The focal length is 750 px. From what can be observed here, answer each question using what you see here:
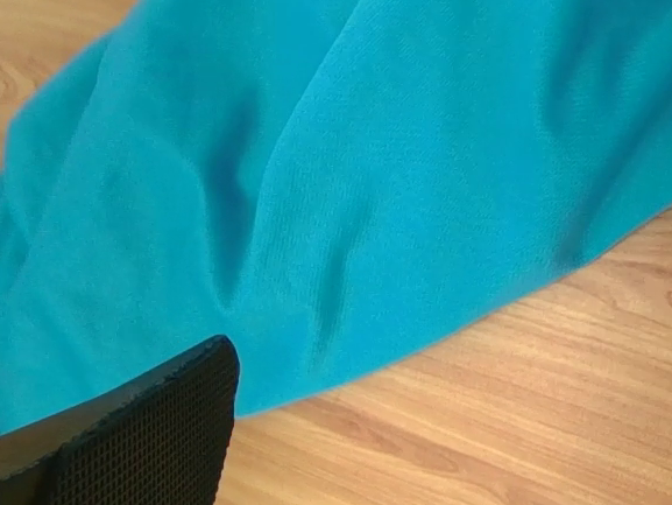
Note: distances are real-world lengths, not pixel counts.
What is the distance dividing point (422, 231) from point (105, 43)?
189mm

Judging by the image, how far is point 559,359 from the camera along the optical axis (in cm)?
26.8

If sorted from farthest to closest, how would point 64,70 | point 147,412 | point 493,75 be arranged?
point 64,70 > point 493,75 > point 147,412

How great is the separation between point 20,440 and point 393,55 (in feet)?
0.669

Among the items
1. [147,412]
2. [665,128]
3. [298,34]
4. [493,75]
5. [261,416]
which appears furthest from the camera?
[261,416]

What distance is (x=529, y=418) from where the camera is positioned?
0.918 ft

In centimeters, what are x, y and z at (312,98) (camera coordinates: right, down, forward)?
(-0.7, -6.0, 29.8)

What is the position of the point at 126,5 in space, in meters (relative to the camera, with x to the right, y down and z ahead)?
(-0.097, -0.117, 0.378)

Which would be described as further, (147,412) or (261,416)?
(261,416)

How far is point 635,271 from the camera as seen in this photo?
24.6cm

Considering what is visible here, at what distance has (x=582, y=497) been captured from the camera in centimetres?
27.1

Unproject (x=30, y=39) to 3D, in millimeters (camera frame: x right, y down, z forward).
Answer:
(-156, -112, 427)

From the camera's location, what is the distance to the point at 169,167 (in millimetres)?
352

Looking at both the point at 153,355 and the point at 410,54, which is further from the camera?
the point at 153,355

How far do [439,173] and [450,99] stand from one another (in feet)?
0.087

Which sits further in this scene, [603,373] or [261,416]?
[261,416]

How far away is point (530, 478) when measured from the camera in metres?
0.284

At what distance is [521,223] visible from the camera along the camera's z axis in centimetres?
25.5

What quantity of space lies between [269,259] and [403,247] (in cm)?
6.4

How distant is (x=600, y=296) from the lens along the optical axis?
255mm

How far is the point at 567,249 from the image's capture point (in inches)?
9.86

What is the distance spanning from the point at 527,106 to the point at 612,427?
0.390 ft

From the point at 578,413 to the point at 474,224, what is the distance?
80 millimetres
